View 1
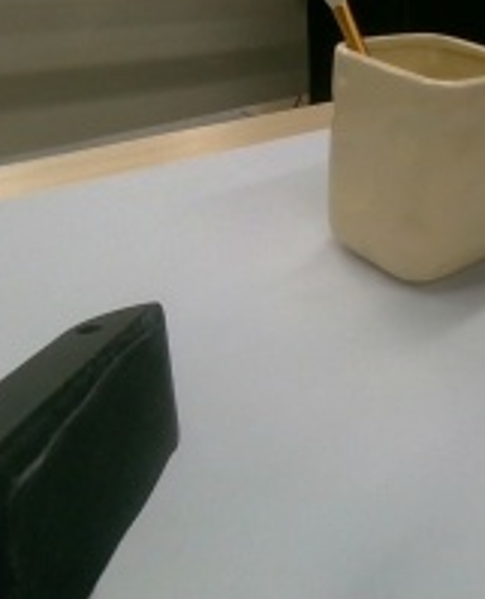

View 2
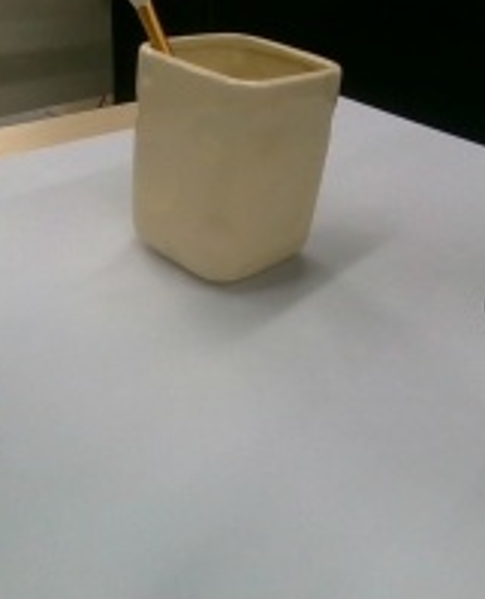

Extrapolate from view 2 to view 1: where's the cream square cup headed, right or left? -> right
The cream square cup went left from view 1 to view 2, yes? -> yes
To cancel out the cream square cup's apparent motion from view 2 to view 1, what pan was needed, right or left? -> right
